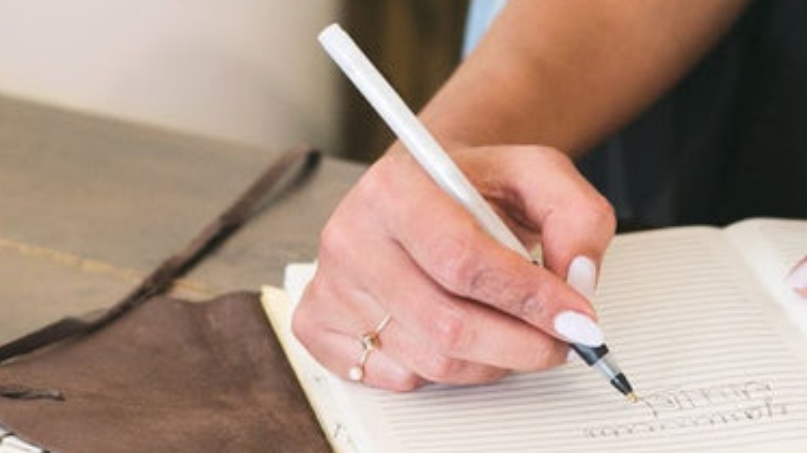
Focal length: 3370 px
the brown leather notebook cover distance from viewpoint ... 94 cm
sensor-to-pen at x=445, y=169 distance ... 96 cm
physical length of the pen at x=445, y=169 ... 14 cm
